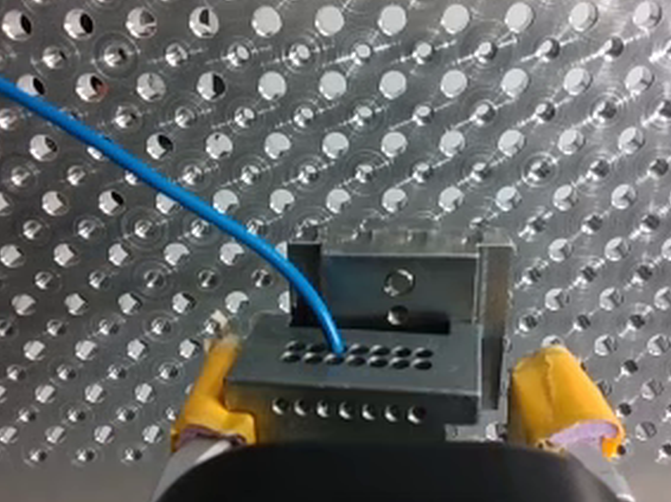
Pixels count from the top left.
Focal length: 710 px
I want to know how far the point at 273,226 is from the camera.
25.9cm.
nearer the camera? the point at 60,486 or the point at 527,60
The point at 527,60.
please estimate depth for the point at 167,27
23.5cm.
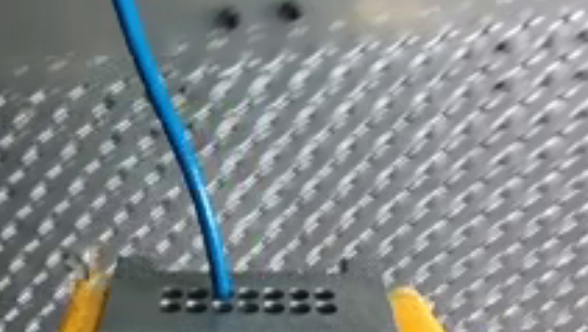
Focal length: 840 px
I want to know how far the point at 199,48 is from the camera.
41.0cm.
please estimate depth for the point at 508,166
45.3cm.
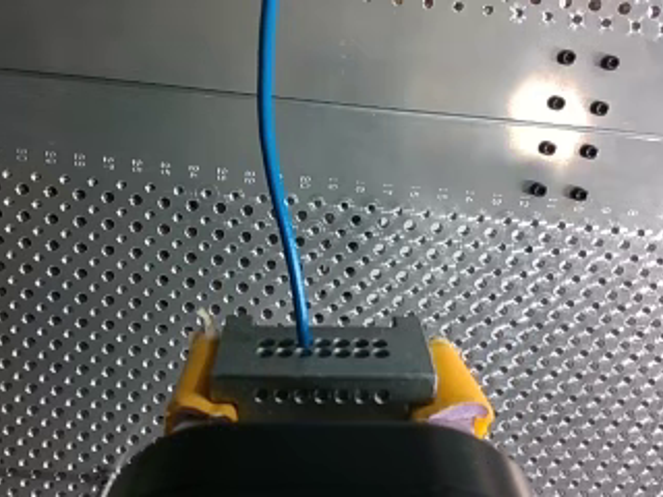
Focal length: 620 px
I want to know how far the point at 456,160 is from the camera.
44.6cm.
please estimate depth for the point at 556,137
44.5cm.
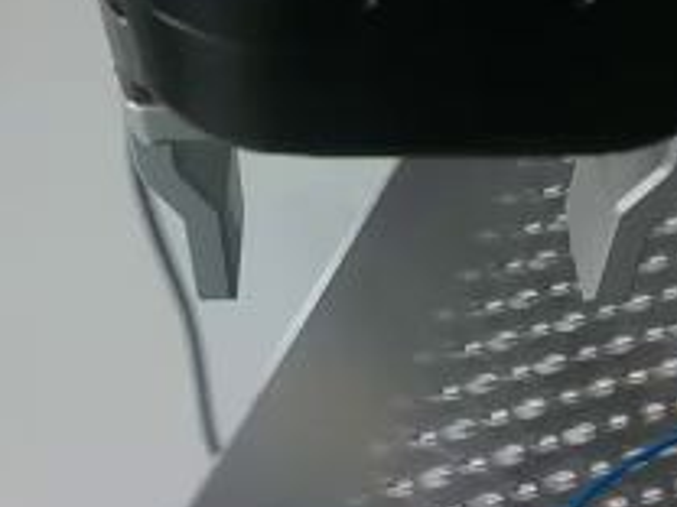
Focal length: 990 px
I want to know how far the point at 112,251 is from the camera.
39.3cm.
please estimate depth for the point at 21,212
39.8cm.
